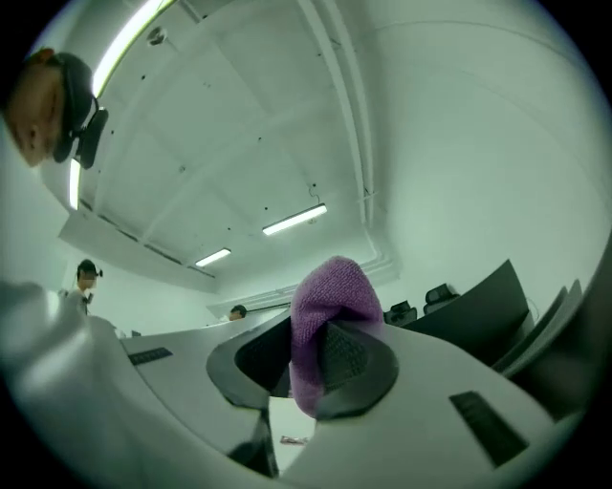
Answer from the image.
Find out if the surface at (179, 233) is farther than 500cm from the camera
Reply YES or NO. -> NO
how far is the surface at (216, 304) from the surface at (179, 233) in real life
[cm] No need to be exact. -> 233
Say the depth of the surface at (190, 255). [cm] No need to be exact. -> 385
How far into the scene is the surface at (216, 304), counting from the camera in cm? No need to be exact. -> 380
